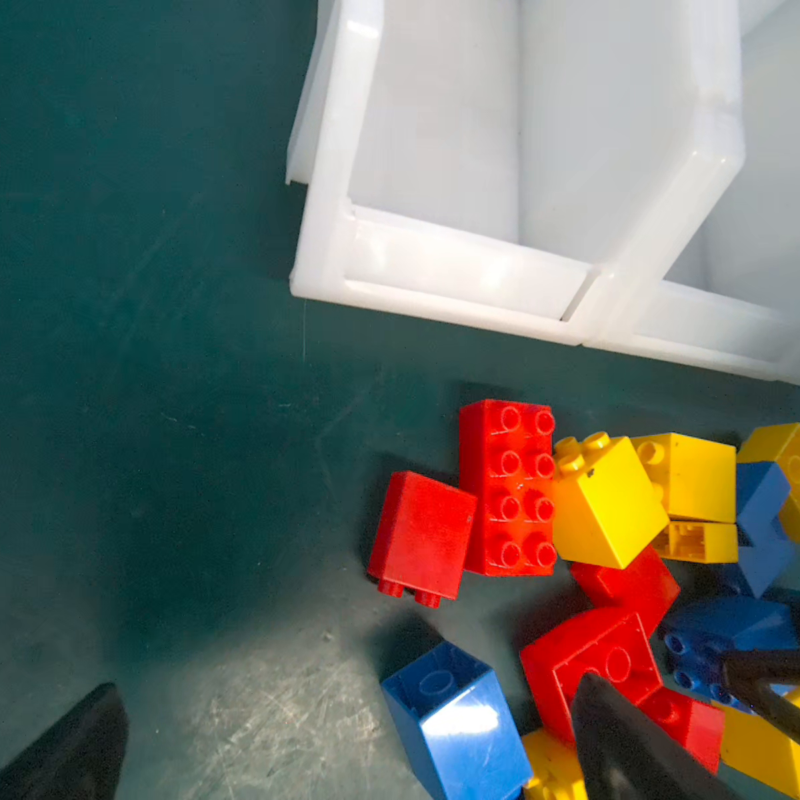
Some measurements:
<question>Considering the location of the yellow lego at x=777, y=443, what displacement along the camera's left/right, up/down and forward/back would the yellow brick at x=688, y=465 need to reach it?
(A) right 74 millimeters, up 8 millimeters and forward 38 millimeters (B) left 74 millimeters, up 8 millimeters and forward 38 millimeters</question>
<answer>(A)</answer>
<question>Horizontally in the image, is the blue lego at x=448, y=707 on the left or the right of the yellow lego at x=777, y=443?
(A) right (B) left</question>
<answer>(B)</answer>
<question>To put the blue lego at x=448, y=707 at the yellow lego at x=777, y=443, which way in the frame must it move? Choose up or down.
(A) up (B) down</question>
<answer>(A)</answer>
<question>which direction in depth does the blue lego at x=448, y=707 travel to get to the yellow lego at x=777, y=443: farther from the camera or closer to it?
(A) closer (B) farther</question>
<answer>(B)</answer>
